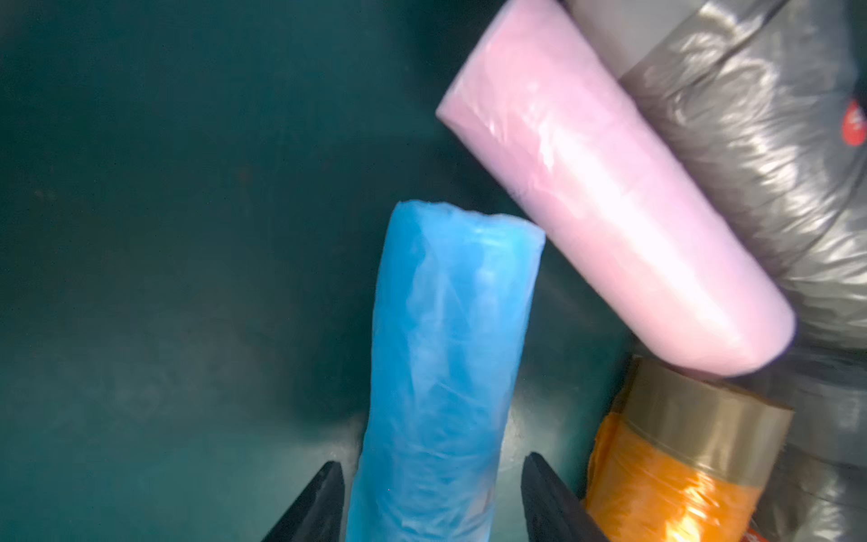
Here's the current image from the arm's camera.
Question: Is the blue roll higher or lower than the gripper's aim point in the wrist camera, and by what distance?
[A] 2.3 inches up
[B] 2.3 inches down
Answer: A

Question: Side offset from my fingertips to the blue roll?
Answer: 0.3 inches to the right

Question: what is distance of the blue roll to the camera
[A] 2.9 inches
[B] 5.0 inches
Answer: A

